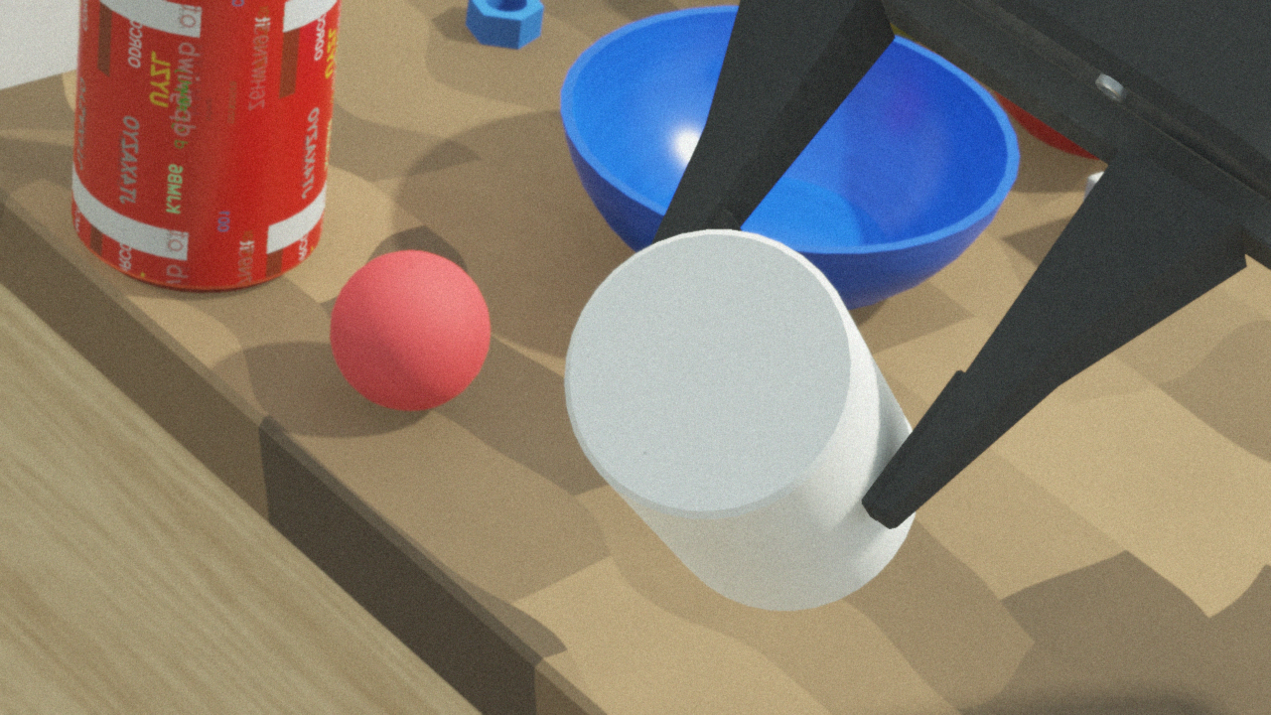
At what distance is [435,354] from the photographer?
2.933 ft

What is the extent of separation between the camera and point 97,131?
92.9 centimetres

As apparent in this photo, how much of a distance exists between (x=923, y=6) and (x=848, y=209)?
463mm

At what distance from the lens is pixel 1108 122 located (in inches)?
21.21

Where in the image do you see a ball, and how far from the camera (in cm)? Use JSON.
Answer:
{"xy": [409, 331], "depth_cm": 89.2}

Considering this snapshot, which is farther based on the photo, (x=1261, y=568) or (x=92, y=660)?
(x=92, y=660)

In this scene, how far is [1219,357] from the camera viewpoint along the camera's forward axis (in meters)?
0.982

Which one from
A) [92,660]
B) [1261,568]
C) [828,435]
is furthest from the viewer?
[92,660]

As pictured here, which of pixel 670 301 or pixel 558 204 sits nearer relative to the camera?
pixel 670 301

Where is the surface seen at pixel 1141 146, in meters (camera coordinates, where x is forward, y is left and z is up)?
(0.537, -0.074, 0.031)

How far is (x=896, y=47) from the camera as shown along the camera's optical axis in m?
1.016

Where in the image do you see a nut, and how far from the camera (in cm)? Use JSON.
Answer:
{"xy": [504, 22], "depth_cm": 106.4}

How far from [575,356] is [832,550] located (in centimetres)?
5.4

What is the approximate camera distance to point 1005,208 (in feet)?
3.379

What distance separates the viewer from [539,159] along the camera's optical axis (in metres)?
1.022

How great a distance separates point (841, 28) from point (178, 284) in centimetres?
42.4

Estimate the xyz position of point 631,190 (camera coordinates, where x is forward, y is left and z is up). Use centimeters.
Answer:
(93.7, 0.1, 4.3)

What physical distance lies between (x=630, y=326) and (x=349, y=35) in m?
0.562

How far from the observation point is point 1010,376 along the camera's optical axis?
53.0cm
